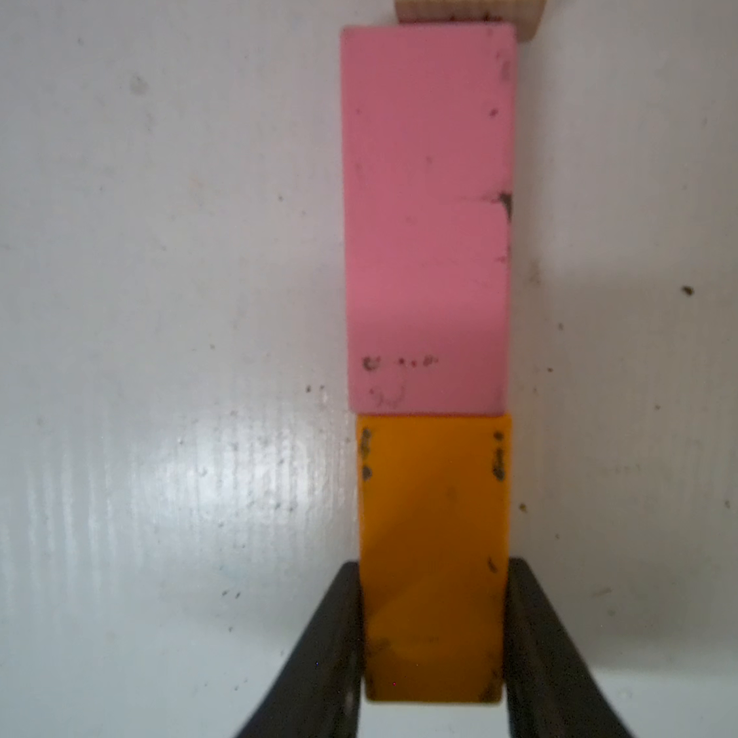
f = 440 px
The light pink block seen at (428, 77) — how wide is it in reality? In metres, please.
Around 0.029 m, I'd say.
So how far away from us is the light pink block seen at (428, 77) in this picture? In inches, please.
Close to 2.9 in.
